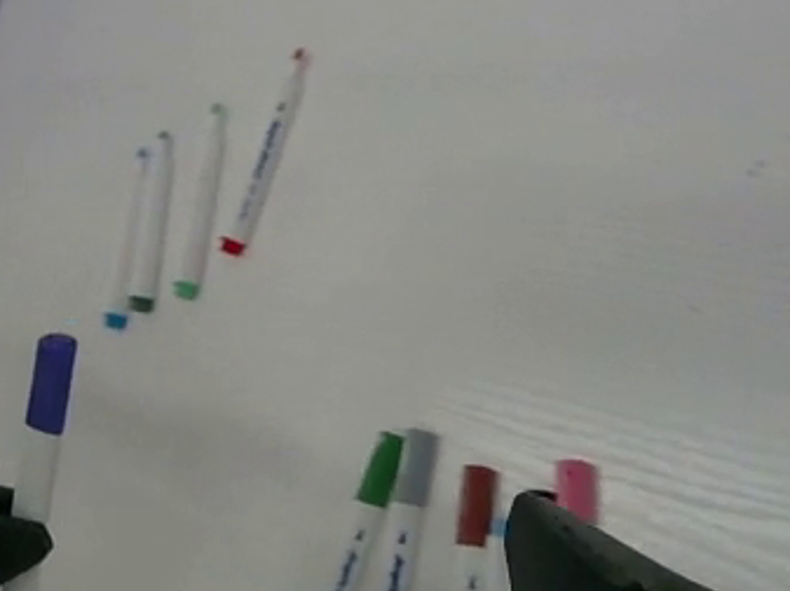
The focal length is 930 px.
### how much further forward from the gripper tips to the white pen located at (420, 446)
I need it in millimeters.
141 mm.

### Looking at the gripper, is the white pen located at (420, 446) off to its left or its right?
Right.

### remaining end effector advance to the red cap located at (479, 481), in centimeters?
11.7 cm.

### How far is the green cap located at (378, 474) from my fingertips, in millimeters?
236 mm.

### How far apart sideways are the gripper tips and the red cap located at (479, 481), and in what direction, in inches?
Right by 3.3 in.

